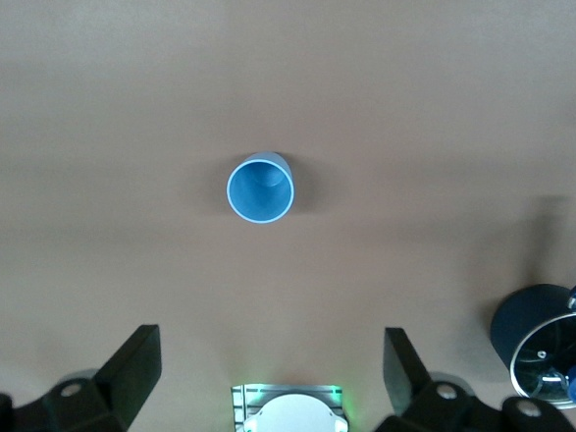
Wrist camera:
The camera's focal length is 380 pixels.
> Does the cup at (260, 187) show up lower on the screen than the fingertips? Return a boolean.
False.
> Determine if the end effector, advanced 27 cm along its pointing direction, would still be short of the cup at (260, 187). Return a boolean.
True
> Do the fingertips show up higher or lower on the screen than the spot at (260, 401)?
In the 2D image, the fingertips appear higher than the spot at (260, 401).
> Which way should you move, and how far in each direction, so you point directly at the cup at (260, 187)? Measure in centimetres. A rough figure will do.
Correction is 4 cm left and 3 cm up.
